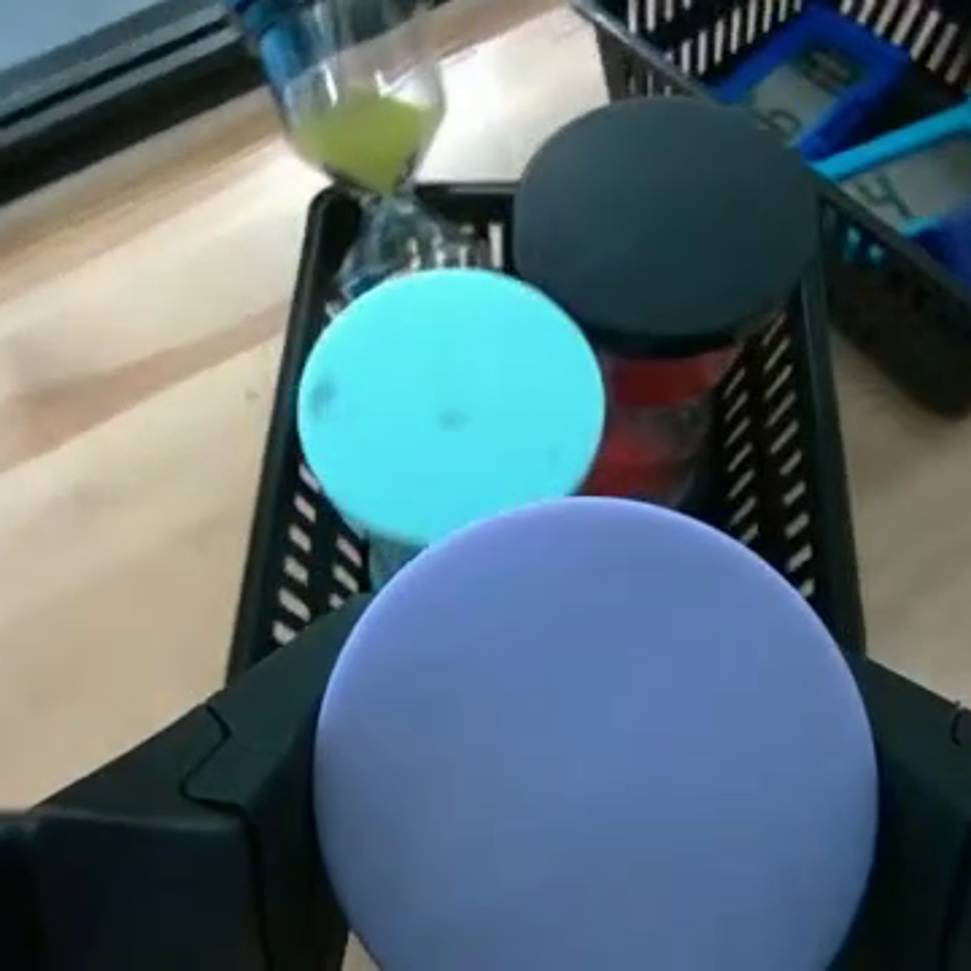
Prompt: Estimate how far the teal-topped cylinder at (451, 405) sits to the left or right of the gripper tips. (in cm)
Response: Left by 1.2 centimeters.

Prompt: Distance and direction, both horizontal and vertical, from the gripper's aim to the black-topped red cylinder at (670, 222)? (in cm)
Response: Right by 2.1 centimeters, up by 4.9 centimeters.

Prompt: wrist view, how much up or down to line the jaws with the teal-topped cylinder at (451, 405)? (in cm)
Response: Up by 2.5 centimeters.

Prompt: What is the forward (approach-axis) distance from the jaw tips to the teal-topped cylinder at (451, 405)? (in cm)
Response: 2.4 centimeters.

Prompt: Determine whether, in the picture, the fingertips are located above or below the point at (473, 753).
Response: Above.

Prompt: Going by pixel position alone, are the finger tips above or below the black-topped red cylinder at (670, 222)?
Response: Below.

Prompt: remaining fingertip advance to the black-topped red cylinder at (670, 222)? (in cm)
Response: 4.2 centimeters.

